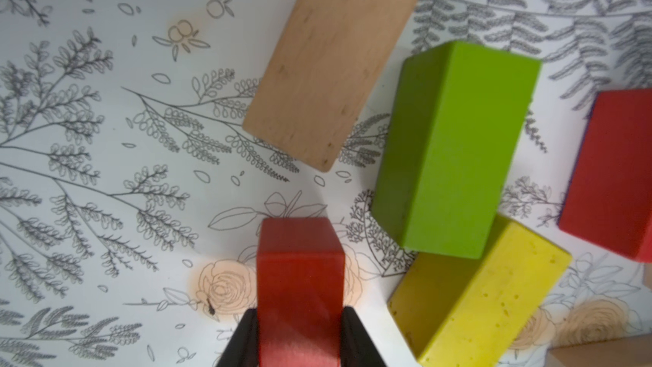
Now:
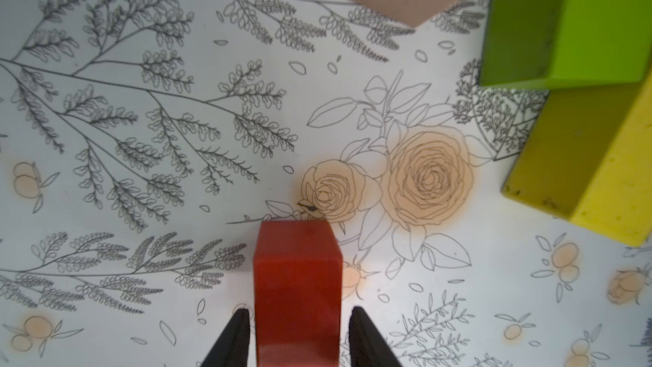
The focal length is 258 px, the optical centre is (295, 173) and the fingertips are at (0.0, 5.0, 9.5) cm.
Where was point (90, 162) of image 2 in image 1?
out of view
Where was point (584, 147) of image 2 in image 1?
[440, 297]
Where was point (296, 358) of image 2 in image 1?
out of view
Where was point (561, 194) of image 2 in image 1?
[417, 334]
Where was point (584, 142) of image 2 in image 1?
[441, 292]
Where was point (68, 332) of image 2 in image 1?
out of view
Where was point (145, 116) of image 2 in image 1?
[50, 200]
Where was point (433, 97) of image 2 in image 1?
[329, 217]
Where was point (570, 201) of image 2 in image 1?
[420, 344]
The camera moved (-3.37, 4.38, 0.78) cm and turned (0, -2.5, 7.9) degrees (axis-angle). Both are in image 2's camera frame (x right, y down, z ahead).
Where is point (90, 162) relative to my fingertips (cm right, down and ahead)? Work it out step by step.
Match in image 1: out of view, so can't triangulate
Depth ~ 10.2 cm
Right of the camera = (x - centre x) * depth / focal length = (90 - 295) * 10.2 / 258 = -8.1 cm
Down from the camera = (y - centre y) * depth / focal length = (162 - 173) * 10.2 / 258 = -0.4 cm
From the fingertips = (right, down, depth) - fingertips = (-8.1, -0.4, 10.2) - (0.0, 5.0, 9.5) = (-8.1, -5.4, 0.7) cm
Between the fingers? no
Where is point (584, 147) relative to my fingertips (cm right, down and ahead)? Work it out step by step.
Match in image 1: (440, 297)
Lens distortion: small, but non-square pixels can throw off triangulation
Depth ~ 8.8 cm
Right of the camera = (x - centre x) * depth / focal length = (584 - 295) * 8.8 / 258 = 9.9 cm
Down from the camera = (y - centre y) * depth / focal length = (147 - 173) * 8.8 / 258 = -0.9 cm
From the fingertips = (right, down, depth) - fingertips = (9.9, -0.9, 8.8) - (0.0, 5.0, 9.5) = (9.9, -5.9, -0.7) cm
Between the fingers? no
